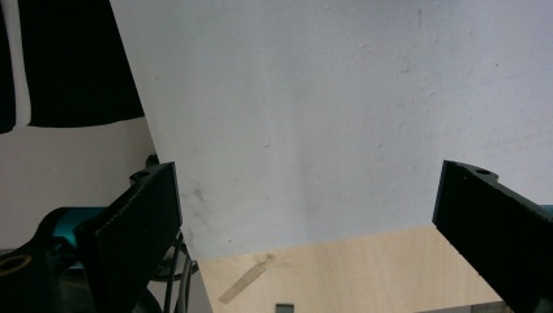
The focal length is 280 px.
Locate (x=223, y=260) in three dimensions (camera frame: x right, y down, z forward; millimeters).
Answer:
(-57, 112, 305)

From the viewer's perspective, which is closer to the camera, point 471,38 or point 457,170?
point 457,170

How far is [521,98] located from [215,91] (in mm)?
255

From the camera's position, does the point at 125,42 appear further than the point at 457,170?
Yes

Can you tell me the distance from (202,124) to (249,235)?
0.377 feet

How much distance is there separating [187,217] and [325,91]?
173 mm

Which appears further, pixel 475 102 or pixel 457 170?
pixel 475 102

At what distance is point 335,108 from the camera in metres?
0.24

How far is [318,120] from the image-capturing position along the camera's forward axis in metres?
0.24

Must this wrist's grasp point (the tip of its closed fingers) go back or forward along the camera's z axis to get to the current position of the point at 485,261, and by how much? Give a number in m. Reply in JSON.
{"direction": "back", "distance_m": 0.035}

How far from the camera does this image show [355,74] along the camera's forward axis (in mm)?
233

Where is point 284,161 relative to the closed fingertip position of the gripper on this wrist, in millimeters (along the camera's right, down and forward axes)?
(-1, -2, 142)

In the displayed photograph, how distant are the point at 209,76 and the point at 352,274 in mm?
249

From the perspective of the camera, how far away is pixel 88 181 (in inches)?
38.25

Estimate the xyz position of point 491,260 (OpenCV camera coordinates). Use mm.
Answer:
(58, 28, 75)

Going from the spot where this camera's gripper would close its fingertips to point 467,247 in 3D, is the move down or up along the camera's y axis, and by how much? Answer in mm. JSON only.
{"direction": "down", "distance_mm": 21}

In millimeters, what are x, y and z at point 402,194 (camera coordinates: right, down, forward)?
(116, 36, 259)

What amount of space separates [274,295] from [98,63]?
0.33 meters

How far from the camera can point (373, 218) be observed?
26.6 cm

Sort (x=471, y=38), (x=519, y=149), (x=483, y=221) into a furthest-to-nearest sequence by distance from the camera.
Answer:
1. (x=519, y=149)
2. (x=471, y=38)
3. (x=483, y=221)

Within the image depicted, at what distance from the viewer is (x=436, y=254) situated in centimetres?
29.6

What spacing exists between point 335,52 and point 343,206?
13.6cm

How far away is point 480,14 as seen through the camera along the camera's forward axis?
219 mm

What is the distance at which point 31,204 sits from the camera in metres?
1.00

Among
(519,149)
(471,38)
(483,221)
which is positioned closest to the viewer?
(483,221)

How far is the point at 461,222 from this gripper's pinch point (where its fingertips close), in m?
0.06

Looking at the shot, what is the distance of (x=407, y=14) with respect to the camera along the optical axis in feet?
0.72
